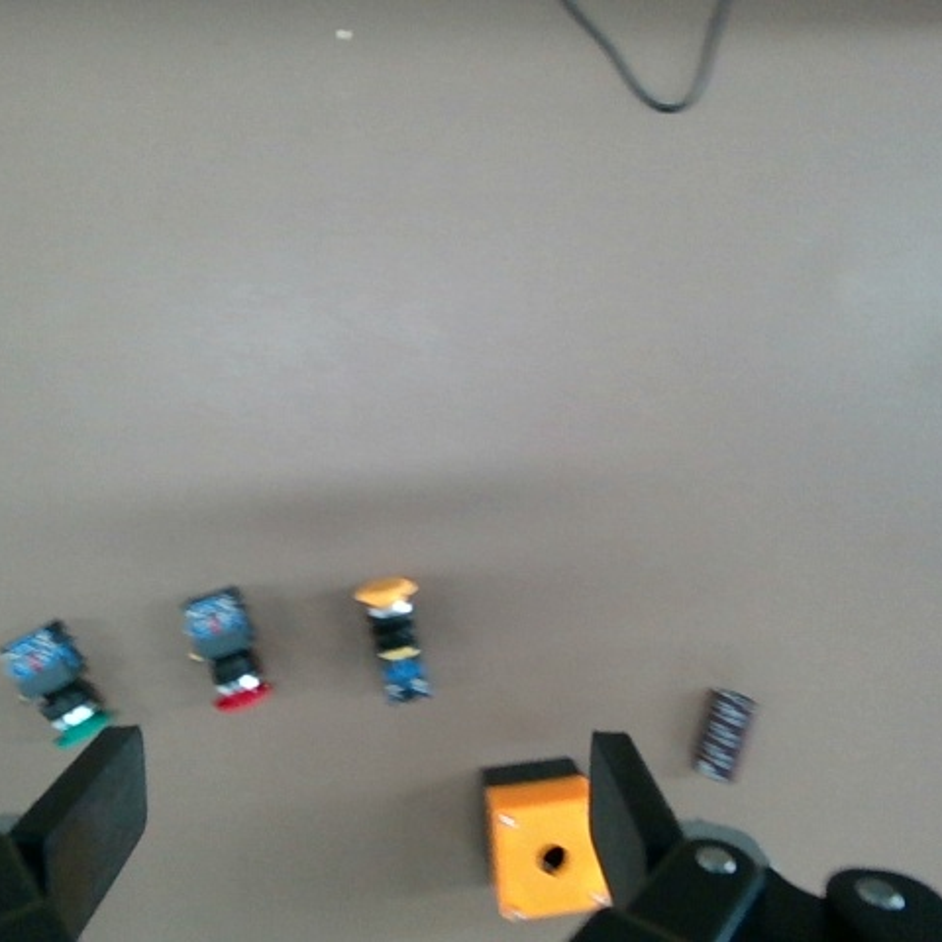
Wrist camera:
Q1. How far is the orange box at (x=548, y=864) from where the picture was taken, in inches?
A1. That's 20.2in.

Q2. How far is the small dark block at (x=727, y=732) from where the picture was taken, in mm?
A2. Roughly 550mm from the viewpoint.

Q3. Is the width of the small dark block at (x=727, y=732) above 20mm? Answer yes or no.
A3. Yes

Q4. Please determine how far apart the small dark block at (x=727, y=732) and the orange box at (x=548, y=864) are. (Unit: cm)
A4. 16.1cm or so.

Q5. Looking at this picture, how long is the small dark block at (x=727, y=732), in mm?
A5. Somewhere around 67mm.

